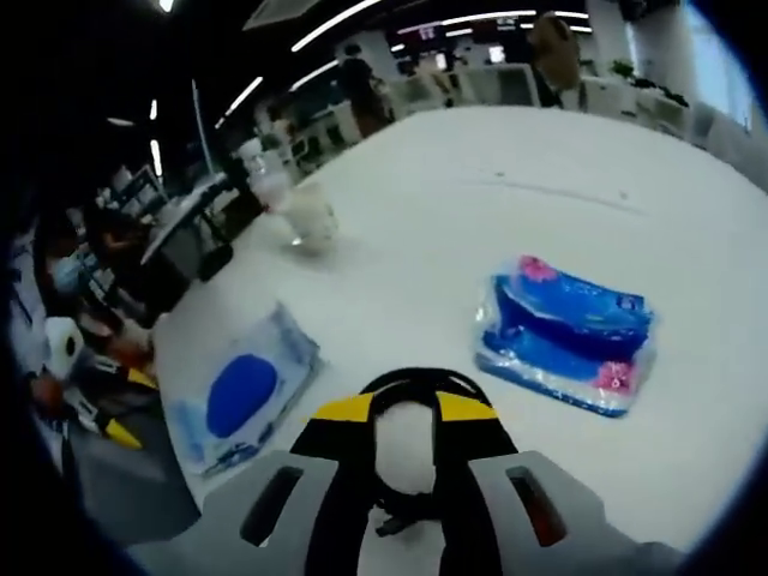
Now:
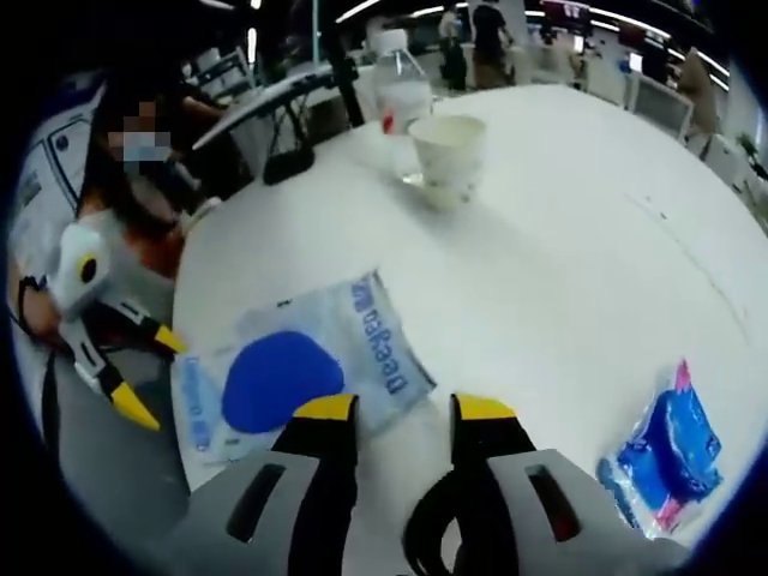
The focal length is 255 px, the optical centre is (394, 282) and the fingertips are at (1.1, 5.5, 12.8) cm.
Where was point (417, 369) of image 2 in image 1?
[308, 341]
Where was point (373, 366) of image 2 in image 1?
[290, 355]
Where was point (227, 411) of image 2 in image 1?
[211, 426]
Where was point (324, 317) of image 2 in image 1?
[260, 339]
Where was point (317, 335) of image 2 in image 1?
[258, 351]
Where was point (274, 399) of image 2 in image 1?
[239, 403]
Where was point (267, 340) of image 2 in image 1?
[229, 367]
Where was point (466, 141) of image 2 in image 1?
[311, 201]
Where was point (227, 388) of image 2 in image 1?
[208, 410]
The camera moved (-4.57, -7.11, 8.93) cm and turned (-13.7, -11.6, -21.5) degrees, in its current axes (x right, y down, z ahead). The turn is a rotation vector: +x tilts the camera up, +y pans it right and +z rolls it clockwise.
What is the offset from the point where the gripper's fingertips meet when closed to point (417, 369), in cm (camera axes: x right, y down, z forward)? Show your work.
Match in image 1: (308, 341)
Lens distortion: small
With the camera's turn undone = (308, 341) rotated by (13.7, 11.6, 21.5) degrees = (359, 255)
Parallax in y = 255 − 369 = -114 px
Pixels from centre = 255 − 282 = -27 px
Depth = (focal length × move down − pixels from centre × move ahead) / parallax = (255 × (-7.11) − (-27) × 8.93) / (-114) = (-1813.05 − (-241.11)) / (-114) = -1571.94 / (-114) = 13.8 cm
Right of the camera ≈ 1.3 cm
Down from the camera ≈ 4.9 cm
From the fingertips = (right, down, depth) − fingertips = (1.3, 4.9, 13.8) − (1.1, 5.5, 12.8) = (0.2, -0.6, 1.0) cm
Is that point where the fingertips would close? maybe
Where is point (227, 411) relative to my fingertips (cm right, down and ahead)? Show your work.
Match in image 1: (211, 426)
Lens distortion: too large to triangulate
Depth ≈ 14.8 cm
Right of the camera ≈ -13.0 cm
Down from the camera ≈ 10.0 cm
From the fingertips = (right, down, depth) − fingertips = (-13.0, 10.0, 14.8) − (1.1, 5.5, 12.8) = (-14.1, 4.5, 2.0) cm
Is that point where the fingertips would close? no
